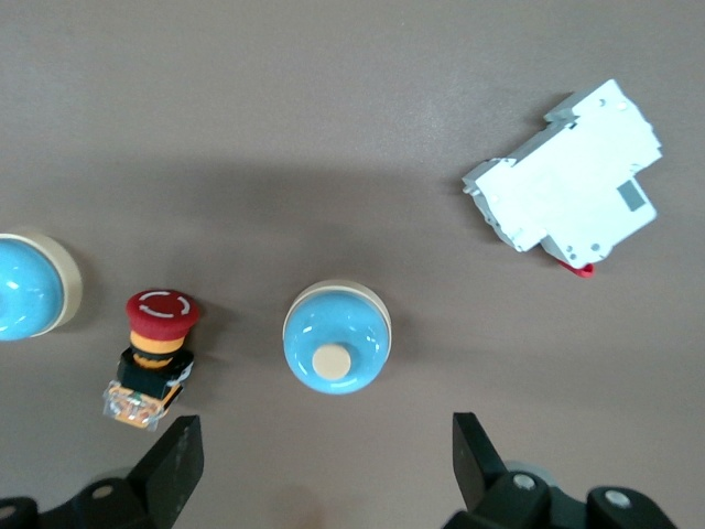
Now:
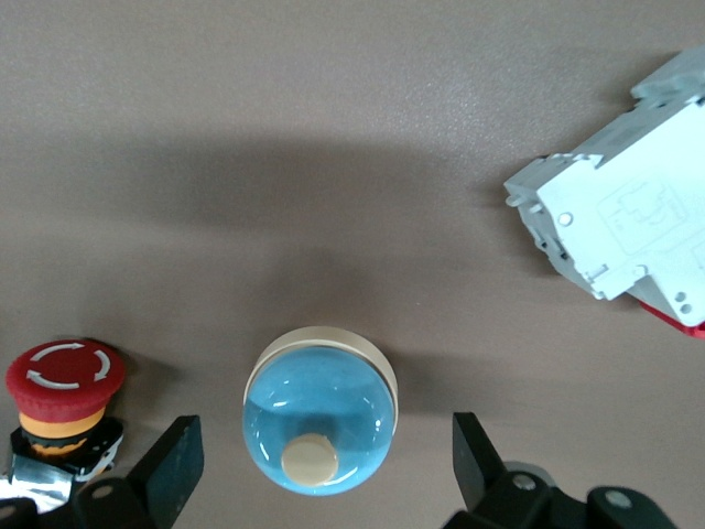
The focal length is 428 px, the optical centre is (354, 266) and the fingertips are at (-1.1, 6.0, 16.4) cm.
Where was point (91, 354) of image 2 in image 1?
[177, 299]
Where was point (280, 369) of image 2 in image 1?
[309, 305]
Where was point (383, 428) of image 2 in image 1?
[381, 345]
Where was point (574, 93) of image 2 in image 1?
[507, 118]
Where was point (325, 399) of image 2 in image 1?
[340, 324]
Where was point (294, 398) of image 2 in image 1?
[320, 323]
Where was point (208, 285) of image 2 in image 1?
[259, 252]
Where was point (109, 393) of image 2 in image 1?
[191, 324]
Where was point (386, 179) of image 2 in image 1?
[382, 176]
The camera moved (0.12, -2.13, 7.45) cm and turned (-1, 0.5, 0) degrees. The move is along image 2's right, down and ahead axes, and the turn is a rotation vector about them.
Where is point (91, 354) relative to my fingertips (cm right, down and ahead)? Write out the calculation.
In image 1: (177, 299)
Lens distortion: small
With the camera's turn undone = (177, 299) rotated by (1, -0.5, 0) degrees = (173, 292)
Disparity in x = 173 - 91 = 82 px
Pixels from centre = 173 - 354 = -181 px
Depth = (focal length · move right - pixels from centre · move ahead) / disparity = (428 · 0.12 - (-181) · 7.45) / 82 = (51.36 - (-1348.45)) / 82 = 1399.81 / 82 = 17.1 cm
Right of the camera = (x - centre x) · depth / focal length = (91 - 354) · 17.1 / 428 = -10.5 cm
Down from the camera = (y - centre y) · depth / focal length = (354 - 266) · 17.1 / 428 = 3.5 cm
From the fingertips = (right, down, depth) - fingertips = (-10.5, 3.5, 17.1) - (-1.1, 6.0, 16.4) = (-9.4, -2.5, 0.7) cm
Would the fingertips close on that exact spot? no
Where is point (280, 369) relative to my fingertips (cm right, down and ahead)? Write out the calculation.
In image 1: (309, 305)
Lens distortion: small
With the camera's turn undone = (309, 305) rotated by (1, -0.5, 0) degrees = (305, 298)
Disparity in y = 298 - 369 = -71 px
Pixels from centre = 298 - 266 = 32 px
Depth = (focal length · move down - pixels from centre · move ahead) / disparity = (428 · (-2.13) - 32 · 7.45) / (-71) = (-911.64 - 238.4) / (-71) = -1150.04 / (-71) = 16.2 cm
Right of the camera = (x - centre x) · depth / focal length = (280 - 354) · 16.2 / 428 = -2.8 cm
Down from the camera = (y - centre y) · depth / focal length = (369 - 266) · 16.2 / 428 = 3.9 cm
From the fingertips = (right, down, depth) - fingertips = (-2.8, 3.9, 16.2) - (-1.1, 6.0, 16.4) = (-1.7, -2.1, -0.2) cm
Would the fingertips close on that exact spot? no
